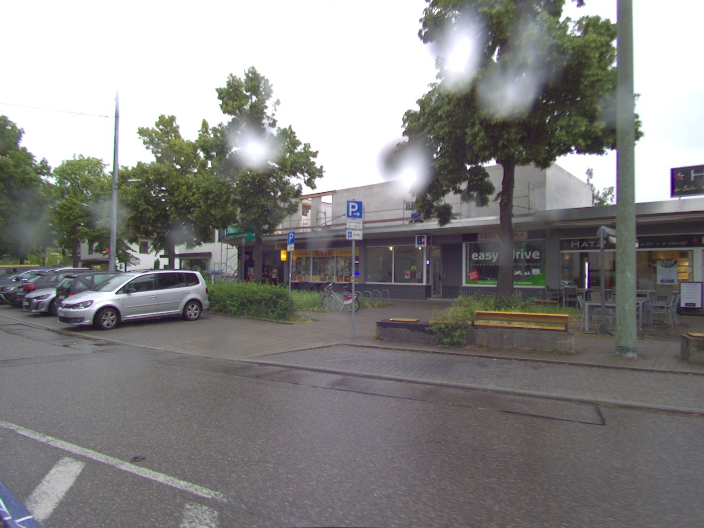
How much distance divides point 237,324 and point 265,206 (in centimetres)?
793

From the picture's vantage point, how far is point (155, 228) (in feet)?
83.9

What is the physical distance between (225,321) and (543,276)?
13584mm

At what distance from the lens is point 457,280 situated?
23.5m

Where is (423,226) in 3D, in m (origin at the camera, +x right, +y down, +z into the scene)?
(3.47, -1.77, 21.35)

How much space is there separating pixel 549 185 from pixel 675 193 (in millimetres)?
4721

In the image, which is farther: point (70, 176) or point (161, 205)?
point (70, 176)

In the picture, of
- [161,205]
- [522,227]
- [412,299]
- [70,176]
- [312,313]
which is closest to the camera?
[312,313]

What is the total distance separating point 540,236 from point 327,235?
37.0 feet

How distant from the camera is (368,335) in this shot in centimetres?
1083

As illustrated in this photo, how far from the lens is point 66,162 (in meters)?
36.8

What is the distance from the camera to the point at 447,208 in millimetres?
17137

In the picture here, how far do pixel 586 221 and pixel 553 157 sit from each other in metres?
3.22

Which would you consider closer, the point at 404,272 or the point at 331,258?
the point at 404,272

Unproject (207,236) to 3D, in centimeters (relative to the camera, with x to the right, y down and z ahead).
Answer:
(-969, -179, 2908)

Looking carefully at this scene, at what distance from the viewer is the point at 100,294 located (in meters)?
12.0

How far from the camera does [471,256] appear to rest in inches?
881

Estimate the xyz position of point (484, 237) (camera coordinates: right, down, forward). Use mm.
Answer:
(6274, -1209, 21009)

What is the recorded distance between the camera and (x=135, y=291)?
1265 centimetres

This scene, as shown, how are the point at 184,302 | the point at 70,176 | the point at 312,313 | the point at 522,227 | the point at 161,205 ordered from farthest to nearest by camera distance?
the point at 70,176
the point at 161,205
the point at 522,227
the point at 312,313
the point at 184,302

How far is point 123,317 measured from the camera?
1236 cm

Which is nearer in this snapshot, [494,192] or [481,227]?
[494,192]

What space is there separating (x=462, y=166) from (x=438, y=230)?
24.4ft
